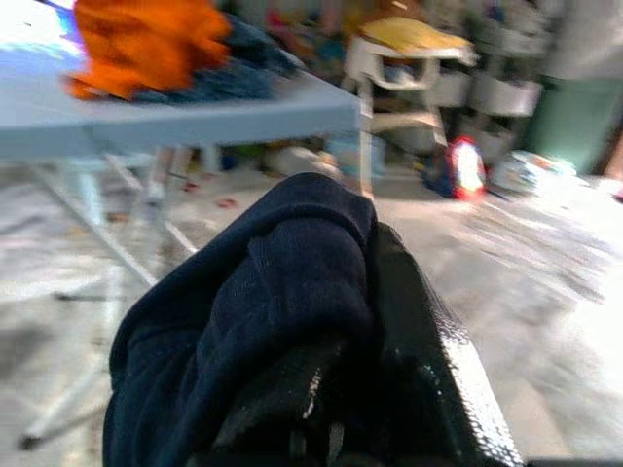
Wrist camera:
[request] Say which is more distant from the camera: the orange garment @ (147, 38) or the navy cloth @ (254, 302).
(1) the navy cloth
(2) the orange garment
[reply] 2
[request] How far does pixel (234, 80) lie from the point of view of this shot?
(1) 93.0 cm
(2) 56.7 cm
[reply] 2
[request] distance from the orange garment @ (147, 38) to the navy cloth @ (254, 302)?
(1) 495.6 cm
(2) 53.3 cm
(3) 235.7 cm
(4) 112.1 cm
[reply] 2
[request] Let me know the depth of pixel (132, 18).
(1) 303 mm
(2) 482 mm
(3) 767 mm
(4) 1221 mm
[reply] 2
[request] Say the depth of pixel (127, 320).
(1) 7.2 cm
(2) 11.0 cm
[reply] 2
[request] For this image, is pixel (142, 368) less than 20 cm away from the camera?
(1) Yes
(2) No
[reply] 1
